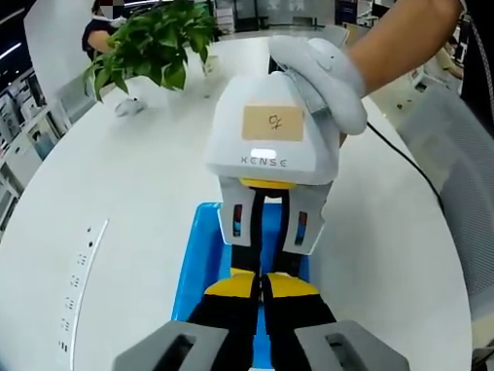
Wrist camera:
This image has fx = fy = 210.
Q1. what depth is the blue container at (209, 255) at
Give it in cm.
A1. 23 cm

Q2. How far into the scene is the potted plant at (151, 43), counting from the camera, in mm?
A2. 348 mm

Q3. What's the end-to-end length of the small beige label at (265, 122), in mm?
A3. 25 mm

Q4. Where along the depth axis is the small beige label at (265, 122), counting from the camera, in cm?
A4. 8 cm

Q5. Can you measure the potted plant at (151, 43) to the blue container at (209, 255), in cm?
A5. 47 cm

